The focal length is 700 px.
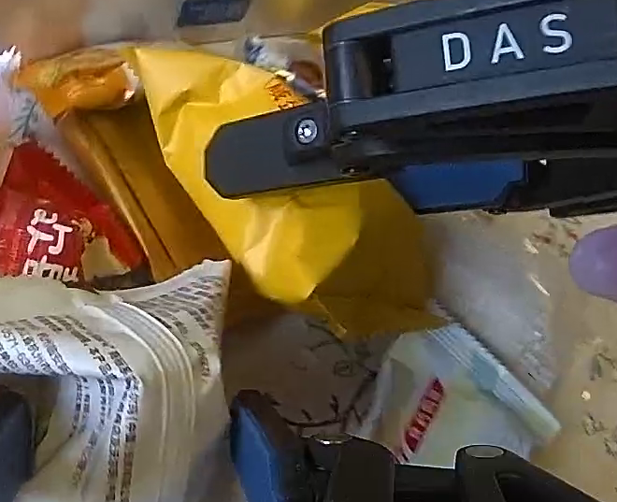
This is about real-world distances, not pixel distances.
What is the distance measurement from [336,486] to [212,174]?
3.03 inches

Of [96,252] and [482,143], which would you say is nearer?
[482,143]

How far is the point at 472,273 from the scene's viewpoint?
22.7 centimetres

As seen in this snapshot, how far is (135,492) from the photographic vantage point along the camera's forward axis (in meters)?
0.124

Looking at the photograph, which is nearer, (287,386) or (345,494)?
(345,494)

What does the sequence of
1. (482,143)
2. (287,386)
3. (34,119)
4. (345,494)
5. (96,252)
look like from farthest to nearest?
1. (34,119)
2. (287,386)
3. (96,252)
4. (482,143)
5. (345,494)

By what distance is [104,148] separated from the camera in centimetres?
21.4

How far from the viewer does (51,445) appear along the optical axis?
12.1 centimetres

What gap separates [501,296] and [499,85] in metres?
0.139

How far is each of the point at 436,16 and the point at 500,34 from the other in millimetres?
11

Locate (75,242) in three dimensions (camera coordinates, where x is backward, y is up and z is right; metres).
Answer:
(-0.172, 0.002, -0.059)

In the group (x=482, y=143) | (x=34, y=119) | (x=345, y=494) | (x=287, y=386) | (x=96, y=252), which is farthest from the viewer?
(x=34, y=119)

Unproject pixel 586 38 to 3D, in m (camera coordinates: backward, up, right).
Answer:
(-0.090, 0.029, 0.040)

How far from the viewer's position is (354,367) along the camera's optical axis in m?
0.216

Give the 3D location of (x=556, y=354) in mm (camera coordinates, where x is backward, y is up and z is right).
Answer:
(-229, -35, 87)

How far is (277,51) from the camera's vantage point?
0.863 feet

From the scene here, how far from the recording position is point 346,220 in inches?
6.66

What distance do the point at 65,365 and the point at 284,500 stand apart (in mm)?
51

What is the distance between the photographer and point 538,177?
7.38 inches

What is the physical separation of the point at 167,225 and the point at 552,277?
0.165 m

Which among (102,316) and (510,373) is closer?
(102,316)

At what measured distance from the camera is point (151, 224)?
0.203m
